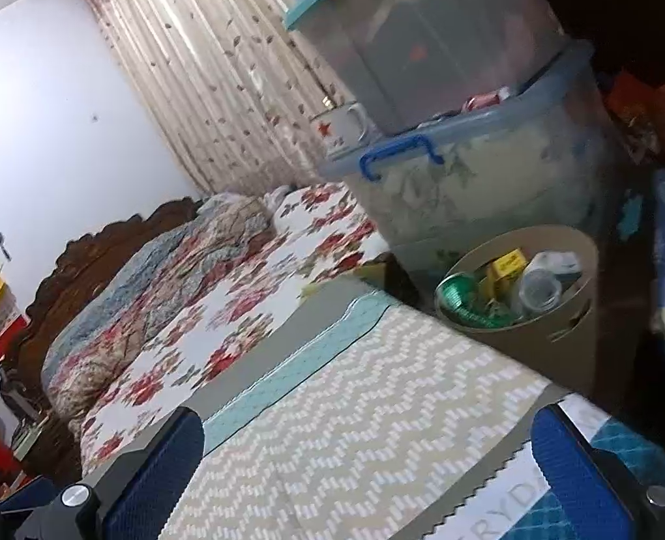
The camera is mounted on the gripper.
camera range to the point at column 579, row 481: 7.3 centimetres
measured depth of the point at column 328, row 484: 32.2 centimetres
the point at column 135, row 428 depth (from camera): 88.2 centimetres
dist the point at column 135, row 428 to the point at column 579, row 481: 104.6 centimetres
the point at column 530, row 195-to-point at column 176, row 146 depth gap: 195.6 centimetres
